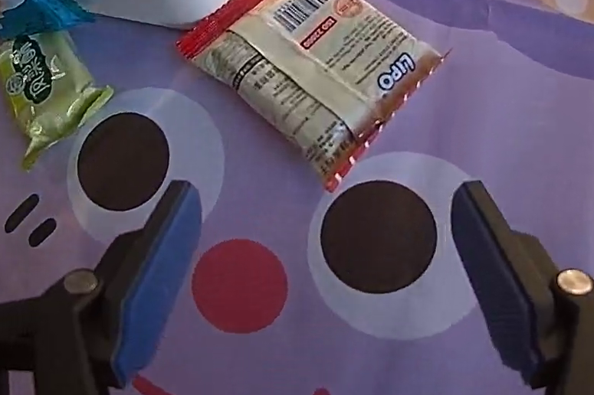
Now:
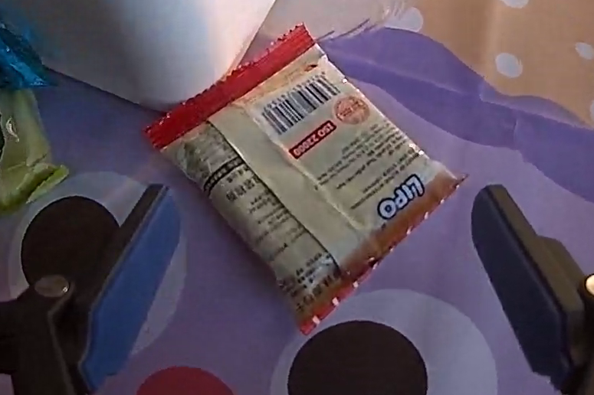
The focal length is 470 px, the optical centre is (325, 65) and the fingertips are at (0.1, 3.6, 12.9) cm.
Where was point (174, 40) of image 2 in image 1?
out of view
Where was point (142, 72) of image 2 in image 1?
out of view
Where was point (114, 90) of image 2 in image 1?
[142, 18]
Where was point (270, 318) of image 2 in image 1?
[300, 186]
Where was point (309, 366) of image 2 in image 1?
[336, 223]
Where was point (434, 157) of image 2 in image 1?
[420, 38]
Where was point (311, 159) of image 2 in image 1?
[319, 49]
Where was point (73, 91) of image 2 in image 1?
[104, 25]
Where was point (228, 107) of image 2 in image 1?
[244, 16]
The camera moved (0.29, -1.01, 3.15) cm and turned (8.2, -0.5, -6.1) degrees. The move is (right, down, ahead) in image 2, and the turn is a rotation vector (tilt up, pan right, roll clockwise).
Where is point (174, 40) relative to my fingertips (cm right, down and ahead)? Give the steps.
Match in image 1: out of view, so can't triangulate
Estimated depth ≈ 12.8 cm
Right of the camera ≈ -4.3 cm
Down from the camera ≈ -0.7 cm
From the fingertips = (right, down, depth) - fingertips = (-4.3, -0.7, 12.8) - (0.1, 3.6, 12.9) = (-4.4, -4.3, -0.1) cm
Between the fingers? no
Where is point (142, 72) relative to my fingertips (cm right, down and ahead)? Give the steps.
Match in image 1: out of view, so can't triangulate
Estimated depth ≈ 13.8 cm
Right of the camera ≈ -5.7 cm
Down from the camera ≈ 0.2 cm
From the fingertips = (right, down, depth) - fingertips = (-5.7, 0.2, 13.8) - (0.1, 3.6, 12.9) = (-5.8, -3.4, 0.9) cm
Between the fingers? no
